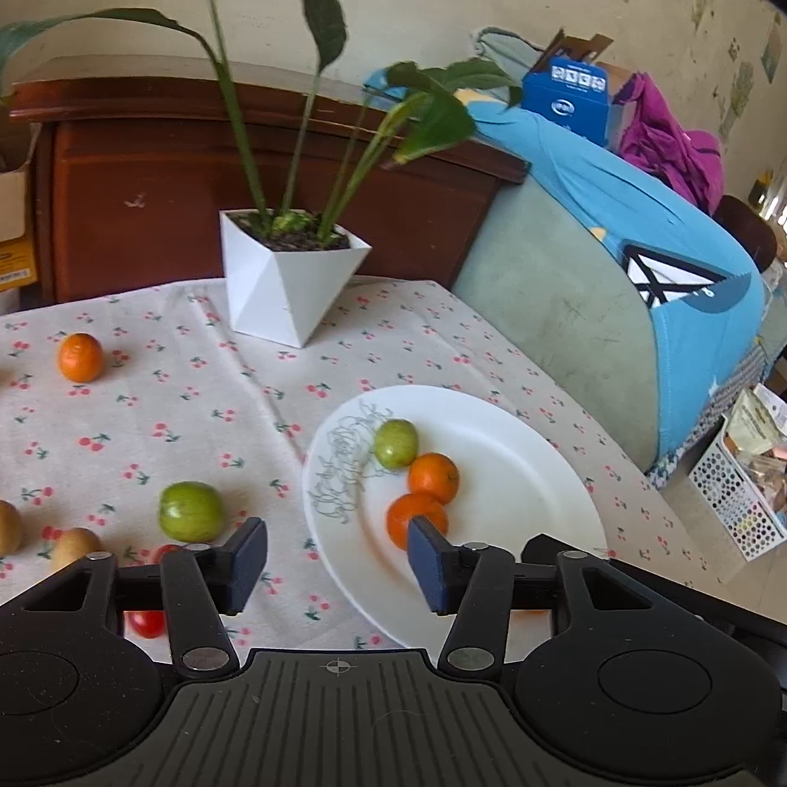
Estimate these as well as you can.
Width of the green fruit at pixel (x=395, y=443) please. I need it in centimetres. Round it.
3 centimetres
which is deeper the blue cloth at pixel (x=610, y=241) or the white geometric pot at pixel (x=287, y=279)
The blue cloth
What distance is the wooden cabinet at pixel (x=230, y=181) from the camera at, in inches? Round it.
12 inches
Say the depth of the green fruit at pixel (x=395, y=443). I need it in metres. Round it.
0.26 metres
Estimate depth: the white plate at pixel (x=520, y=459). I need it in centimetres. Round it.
31 centimetres
